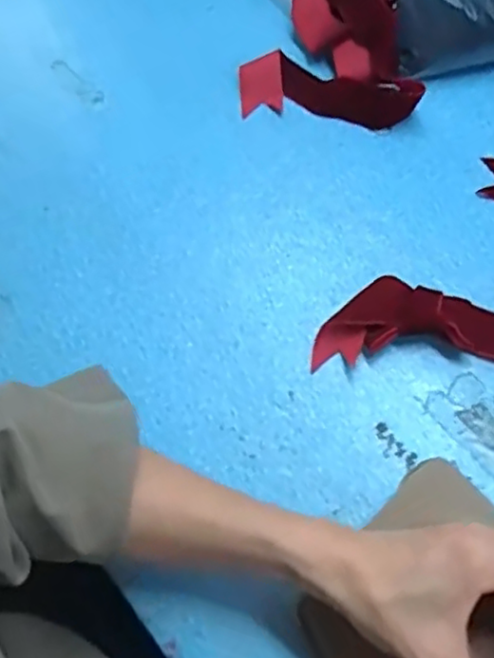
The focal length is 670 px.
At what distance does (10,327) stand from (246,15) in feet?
1.218

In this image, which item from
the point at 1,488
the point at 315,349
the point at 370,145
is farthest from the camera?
the point at 370,145

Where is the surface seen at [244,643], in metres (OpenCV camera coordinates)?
(0.000, 0.179, 0.411)

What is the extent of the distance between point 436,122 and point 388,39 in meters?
0.085

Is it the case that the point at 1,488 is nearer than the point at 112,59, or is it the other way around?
the point at 1,488

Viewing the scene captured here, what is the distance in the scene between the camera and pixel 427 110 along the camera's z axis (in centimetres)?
57.2

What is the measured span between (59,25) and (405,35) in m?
0.336

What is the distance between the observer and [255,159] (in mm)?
564

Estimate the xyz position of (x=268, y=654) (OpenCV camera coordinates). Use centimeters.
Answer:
(1.4, 18.5, 40.8)

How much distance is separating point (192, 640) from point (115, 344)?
0.198 meters

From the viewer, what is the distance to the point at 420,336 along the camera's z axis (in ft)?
1.563

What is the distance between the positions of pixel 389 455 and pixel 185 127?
0.333 metres

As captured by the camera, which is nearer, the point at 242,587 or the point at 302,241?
the point at 242,587

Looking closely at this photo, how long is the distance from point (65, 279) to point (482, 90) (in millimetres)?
401

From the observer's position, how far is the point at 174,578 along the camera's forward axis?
0.426 metres

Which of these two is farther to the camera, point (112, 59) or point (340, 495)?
point (112, 59)

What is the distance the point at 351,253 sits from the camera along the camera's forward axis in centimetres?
51.6

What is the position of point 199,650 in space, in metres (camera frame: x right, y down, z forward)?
(-0.025, 0.182, 0.412)

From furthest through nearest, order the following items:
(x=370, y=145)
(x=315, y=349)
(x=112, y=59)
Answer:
1. (x=112, y=59)
2. (x=370, y=145)
3. (x=315, y=349)

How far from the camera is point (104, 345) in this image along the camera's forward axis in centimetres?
49.8

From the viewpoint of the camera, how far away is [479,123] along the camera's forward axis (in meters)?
0.562

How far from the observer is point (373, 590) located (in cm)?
33.9

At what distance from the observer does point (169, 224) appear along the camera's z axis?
543mm
